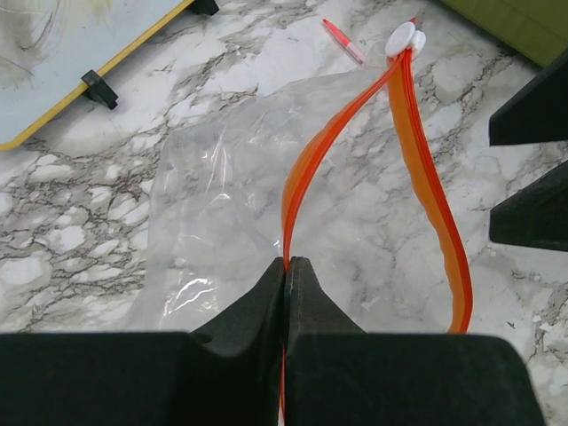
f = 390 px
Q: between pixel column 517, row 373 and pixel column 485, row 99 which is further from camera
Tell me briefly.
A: Pixel column 485, row 99 is deeper.
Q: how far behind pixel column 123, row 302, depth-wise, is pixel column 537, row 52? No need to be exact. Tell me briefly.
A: Roughly 7 cm.
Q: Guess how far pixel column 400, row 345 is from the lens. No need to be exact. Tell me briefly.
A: Its depth is about 3 cm.
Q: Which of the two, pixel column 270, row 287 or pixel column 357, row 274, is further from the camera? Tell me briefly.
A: Looks like pixel column 357, row 274.
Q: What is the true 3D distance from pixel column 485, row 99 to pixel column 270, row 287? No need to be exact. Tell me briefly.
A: About 40 cm.
